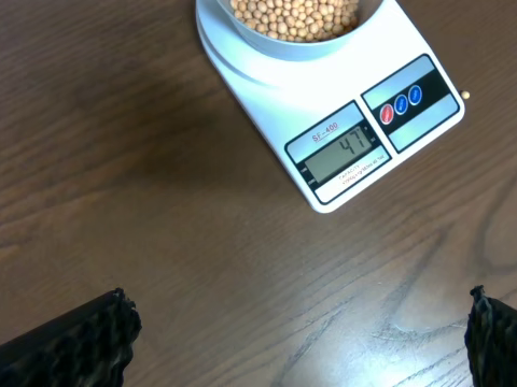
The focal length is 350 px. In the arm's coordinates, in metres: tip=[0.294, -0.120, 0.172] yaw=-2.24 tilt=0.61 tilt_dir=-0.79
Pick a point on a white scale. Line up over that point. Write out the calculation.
White scale: pixel (282, 129)
Spot straight below the gripper: (284, 272)
Offset right in the picture: about -0.003 m
Offset up in the picture: about 0.107 m
Picture right, in the arm's axes = (cos(yaw), sin(yaw)) = (cos(-2.24), sin(-2.24)) = (-0.620, -0.784)
Picture up, in the arm's axes = (-sin(yaw), cos(yaw)) = (0.784, -0.620)
Move = offset right * picture right + offset up * picture up = -0.003 * (-0.620, -0.784) + 0.107 * (0.784, -0.620) = (0.086, -0.064) m
Target = tip + move = (0.294, -0.120) + (0.086, -0.064) = (0.380, -0.184) m
Distance to move = sqrt(0.086^2 + (-0.064)^2) = 0.107 m
Lined up before the move (within 0.02 m)? 0.107 >= 0.02, so no
